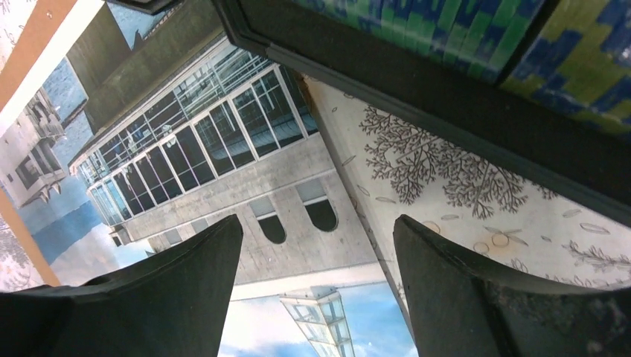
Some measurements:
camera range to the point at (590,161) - 7 centimeters
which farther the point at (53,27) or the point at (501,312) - The point at (53,27)
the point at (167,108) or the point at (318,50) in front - The point at (318,50)
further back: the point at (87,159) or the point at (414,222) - The point at (87,159)
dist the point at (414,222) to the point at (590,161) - 6 centimeters
